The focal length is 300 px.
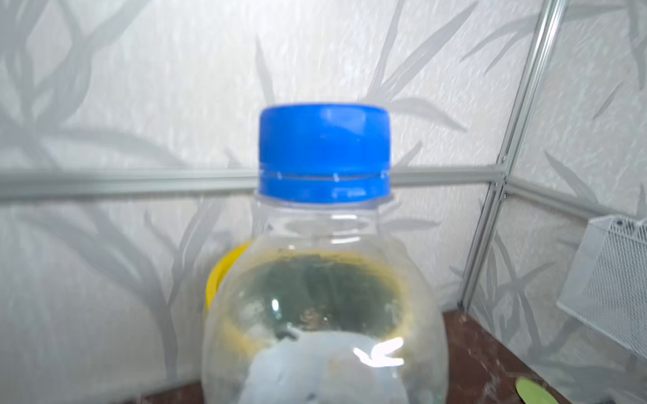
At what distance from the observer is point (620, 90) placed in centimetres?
59.4

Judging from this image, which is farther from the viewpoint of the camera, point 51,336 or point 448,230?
point 448,230

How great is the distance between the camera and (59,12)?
1.257 feet

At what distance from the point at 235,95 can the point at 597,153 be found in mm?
722

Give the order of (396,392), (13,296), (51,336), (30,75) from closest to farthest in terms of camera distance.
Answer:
(396,392), (30,75), (13,296), (51,336)

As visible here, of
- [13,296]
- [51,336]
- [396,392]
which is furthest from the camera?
[51,336]

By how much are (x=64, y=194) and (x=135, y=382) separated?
37.2 centimetres

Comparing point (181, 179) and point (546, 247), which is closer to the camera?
point (181, 179)

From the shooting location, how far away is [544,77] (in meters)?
0.710

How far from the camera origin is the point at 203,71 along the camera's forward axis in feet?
1.534

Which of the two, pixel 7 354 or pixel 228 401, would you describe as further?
pixel 7 354

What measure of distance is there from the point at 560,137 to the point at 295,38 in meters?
0.617

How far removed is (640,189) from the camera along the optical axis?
1.882 feet

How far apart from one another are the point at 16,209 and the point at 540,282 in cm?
102.6

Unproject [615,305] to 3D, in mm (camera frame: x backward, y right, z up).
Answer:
(-583, 569, -188)

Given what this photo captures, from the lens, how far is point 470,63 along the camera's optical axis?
66.5 cm

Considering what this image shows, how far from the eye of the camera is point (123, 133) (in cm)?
45.0

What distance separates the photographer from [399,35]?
57.8cm

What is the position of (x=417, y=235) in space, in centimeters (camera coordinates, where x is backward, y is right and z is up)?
(-78.1, 24.1, -8.3)

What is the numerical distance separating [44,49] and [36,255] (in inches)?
10.70

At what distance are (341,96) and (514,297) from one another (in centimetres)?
67.4

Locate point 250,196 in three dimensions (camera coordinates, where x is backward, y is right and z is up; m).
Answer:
(-0.562, -0.135, 0.009)

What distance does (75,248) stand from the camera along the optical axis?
18.51 inches
